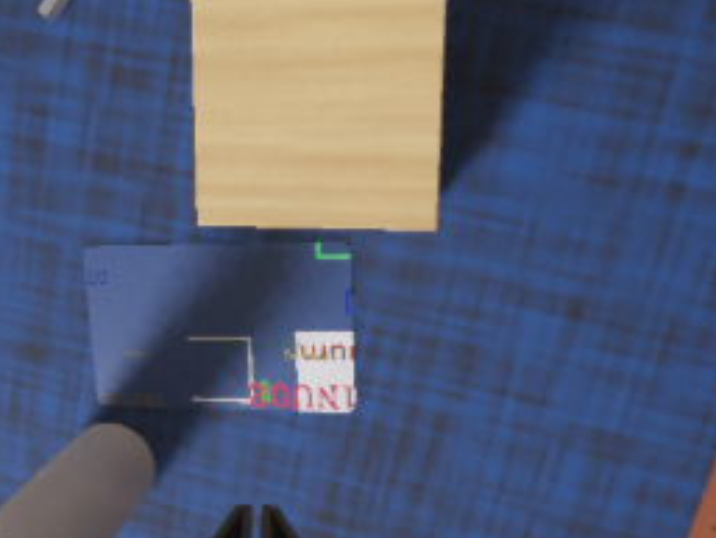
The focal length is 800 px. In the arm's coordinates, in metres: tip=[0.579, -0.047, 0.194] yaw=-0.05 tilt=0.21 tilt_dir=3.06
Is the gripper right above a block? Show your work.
Block: pixel (318, 98)
Spot straight below the gripper: (331, 355)
Error right in the picture ≈ 0.001 m
Error up in the picture ≈ 0.076 m
Picture right, in the arm's axes = (cos(yaw), sin(yaw)) = (cos(-0.05), sin(-0.05)) = (0.999, -0.050)
Picture up, in the arm's axes = (-sin(yaw), cos(yaw)) = (0.050, 0.999)
Move = error right × picture right + error up × picture up = 0.001 × (0.999, -0.050) + 0.076 × (0.050, 0.999) = (0.005, 0.076) m
Target = tip + move = (0.579, -0.047) + (0.005, 0.076) = (0.584, 0.029) m
Length of the move = √(0.005² + 0.076²) = 0.076 m
Lined up (within 0.02 m)? 0.076 ≥ 0.02, so no
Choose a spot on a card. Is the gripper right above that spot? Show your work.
Card: pixel (224, 324)
Spot straight below the gripper: (331, 355)
Error right in the picture ≈ -0.034 m
Error up in the picture ≈ 0.007 m
Picture right, in the arm's axes = (cos(yaw), sin(yaw)) = (cos(-0.05), sin(-0.05)) = (0.999, -0.050)
Picture up, in the arm's axes = (-sin(yaw), cos(yaw)) = (0.050, 0.999)
Move = error right × picture right + error up × picture up = -0.034 × (0.999, -0.050) + 0.007 × (0.050, 0.999) = (-0.034, 0.009) m
Target = tip + move = (0.579, -0.047) + (-0.034, 0.009) = (0.545, -0.038) m
Length of the move = √((-0.034)² + 0.009²) = 0.035 m
Lined up (within 0.02 m)? 0.035 ≥ 0.02, so no
